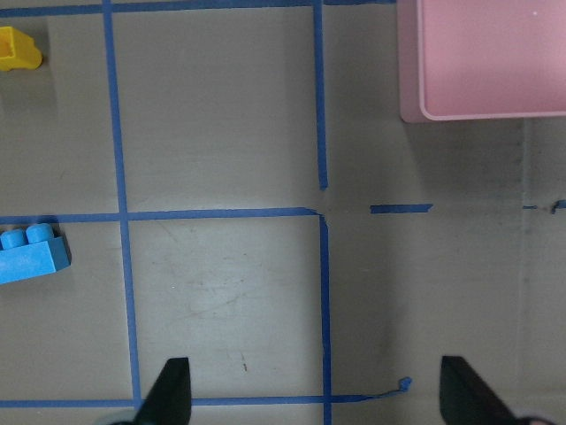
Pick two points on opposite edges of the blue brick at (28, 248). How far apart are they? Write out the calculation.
Physical span: about 5.2 cm
Edges: (25, 232), (35, 275)
Apparent span = sqrt((35 - 25)^2 + (275 - 232)^2) = 44 px
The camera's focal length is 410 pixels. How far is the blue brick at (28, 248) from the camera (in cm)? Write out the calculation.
Distance = focal length * physical span / apparent span = 410 * 5.2 / 44 = 48.5 cm
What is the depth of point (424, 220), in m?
0.492
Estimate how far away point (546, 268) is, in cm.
49.9
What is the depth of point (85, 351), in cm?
51.1
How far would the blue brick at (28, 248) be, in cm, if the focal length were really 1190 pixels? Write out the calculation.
Distance = focal length * physical span / apparent span = 1190 * 5.2 / 44 = 140.6 cm
